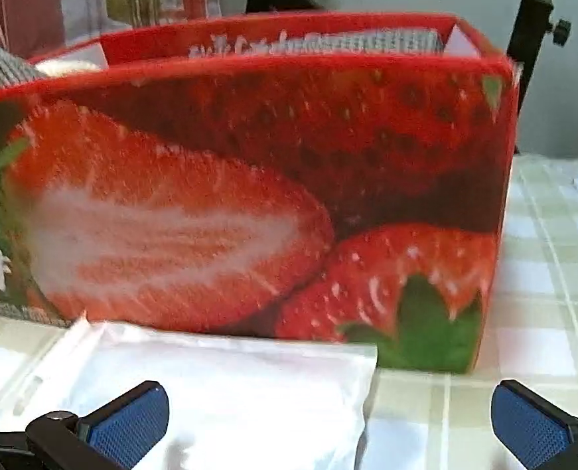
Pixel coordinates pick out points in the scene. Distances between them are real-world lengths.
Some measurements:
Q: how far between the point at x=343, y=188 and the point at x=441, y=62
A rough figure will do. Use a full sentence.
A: Measured point to point, the point at x=343, y=188 and the point at x=441, y=62 are 54 mm apart.
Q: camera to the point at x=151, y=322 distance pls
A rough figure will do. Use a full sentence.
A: In camera coordinates, the point at x=151, y=322 has a depth of 224 mm.
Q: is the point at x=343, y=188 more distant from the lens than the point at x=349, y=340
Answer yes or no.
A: no
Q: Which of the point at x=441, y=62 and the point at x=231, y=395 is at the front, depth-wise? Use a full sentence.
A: The nearer to the camera, of the point at x=441, y=62 and the point at x=231, y=395, is the point at x=441, y=62.
